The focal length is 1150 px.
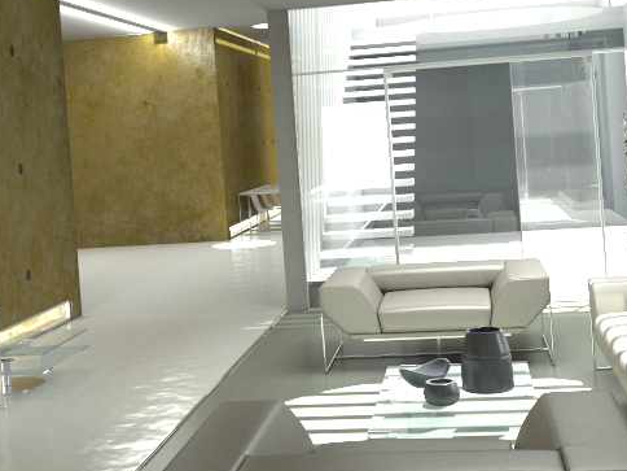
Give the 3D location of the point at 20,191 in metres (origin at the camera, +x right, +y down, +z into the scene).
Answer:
(-2.46, -0.37, 9.55)

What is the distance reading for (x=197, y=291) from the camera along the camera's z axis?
39.8 feet

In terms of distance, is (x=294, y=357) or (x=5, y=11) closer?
(x=294, y=357)

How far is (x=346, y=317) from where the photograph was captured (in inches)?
298

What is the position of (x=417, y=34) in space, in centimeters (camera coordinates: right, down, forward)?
(92, -177, 1005)

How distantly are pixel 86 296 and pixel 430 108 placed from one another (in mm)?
4487

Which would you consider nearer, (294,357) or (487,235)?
(294,357)

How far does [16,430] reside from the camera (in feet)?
21.8

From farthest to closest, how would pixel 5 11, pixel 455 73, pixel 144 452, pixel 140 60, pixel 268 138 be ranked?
pixel 268 138 → pixel 140 60 → pixel 455 73 → pixel 5 11 → pixel 144 452

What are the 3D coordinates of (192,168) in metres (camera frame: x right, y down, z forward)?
(-1.88, -1.04, 17.73)

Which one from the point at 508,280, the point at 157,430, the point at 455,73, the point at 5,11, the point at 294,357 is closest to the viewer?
the point at 157,430

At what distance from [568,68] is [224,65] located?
30.1 feet

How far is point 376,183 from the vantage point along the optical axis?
10.2 meters

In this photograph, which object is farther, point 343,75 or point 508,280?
point 343,75

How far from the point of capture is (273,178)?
73.3 feet

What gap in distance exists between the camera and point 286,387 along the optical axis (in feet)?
24.0

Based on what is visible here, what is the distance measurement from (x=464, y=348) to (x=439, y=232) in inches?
166

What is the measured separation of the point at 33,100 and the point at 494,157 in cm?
406

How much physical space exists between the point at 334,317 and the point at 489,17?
12.0 feet

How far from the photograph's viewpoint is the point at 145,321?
10.4m

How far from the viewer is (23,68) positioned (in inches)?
383

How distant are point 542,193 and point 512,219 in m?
0.34

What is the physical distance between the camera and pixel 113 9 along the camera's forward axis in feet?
46.7
